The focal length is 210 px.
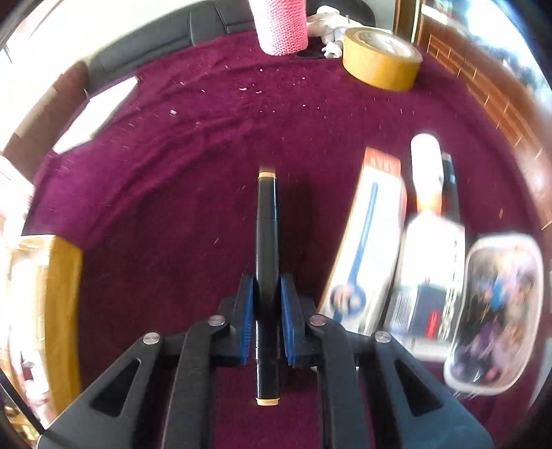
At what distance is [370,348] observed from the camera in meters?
0.067

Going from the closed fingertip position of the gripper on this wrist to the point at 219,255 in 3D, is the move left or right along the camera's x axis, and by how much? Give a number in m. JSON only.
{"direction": "left", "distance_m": 0.032}

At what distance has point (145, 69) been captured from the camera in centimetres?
32.5

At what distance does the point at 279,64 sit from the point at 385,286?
288mm

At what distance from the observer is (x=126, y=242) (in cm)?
15.4

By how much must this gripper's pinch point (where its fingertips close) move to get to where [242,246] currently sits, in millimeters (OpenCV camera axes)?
(-16, -24, 9)

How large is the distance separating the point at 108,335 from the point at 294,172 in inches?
7.98

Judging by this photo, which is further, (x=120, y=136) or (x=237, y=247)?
(x=120, y=136)

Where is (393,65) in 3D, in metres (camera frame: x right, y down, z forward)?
(0.145, -0.182, 0.155)

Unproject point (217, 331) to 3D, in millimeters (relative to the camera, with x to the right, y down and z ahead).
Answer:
(-18, 39, 72)

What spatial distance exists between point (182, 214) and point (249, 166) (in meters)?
0.064

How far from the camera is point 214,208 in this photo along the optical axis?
0.152m

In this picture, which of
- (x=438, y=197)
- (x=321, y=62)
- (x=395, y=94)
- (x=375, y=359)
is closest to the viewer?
(x=375, y=359)

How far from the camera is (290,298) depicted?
0.311 feet

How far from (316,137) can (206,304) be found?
15.3 cm

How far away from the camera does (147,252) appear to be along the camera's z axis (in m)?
0.147

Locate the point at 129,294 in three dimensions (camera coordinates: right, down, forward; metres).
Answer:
(-0.106, 0.052, 0.136)

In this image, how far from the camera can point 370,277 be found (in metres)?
0.102

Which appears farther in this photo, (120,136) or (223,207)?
(120,136)

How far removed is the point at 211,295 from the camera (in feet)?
0.421

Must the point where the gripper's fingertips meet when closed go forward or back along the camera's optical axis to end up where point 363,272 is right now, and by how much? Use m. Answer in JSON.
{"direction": "back", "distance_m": 0.026}

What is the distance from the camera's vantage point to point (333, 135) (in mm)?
164

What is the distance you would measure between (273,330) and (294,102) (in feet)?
0.661

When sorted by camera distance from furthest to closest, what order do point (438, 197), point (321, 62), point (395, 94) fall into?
point (321, 62) → point (395, 94) → point (438, 197)

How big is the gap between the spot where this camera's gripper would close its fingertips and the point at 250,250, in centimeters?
2.5

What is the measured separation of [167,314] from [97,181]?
0.191m

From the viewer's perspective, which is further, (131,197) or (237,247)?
(131,197)
